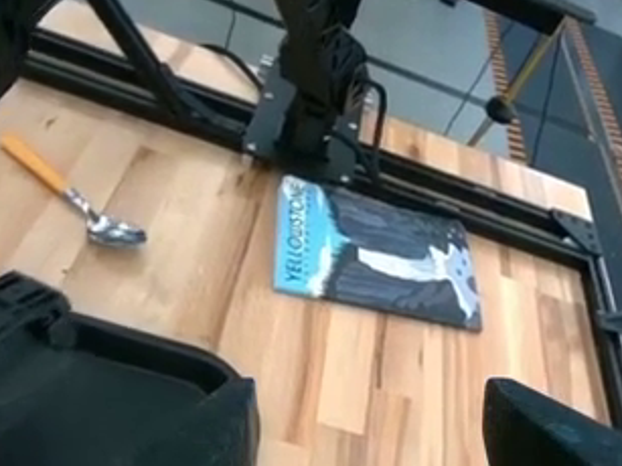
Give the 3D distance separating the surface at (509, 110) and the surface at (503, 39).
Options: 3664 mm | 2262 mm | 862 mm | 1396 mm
2262 mm
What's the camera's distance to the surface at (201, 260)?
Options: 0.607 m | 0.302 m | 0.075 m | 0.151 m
0.607 m
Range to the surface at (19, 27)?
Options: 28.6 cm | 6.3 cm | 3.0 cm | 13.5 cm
28.6 cm
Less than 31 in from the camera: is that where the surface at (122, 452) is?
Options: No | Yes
Yes
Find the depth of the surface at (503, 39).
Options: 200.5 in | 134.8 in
134.8 in
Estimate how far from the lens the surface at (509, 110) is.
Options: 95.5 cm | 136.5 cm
136.5 cm
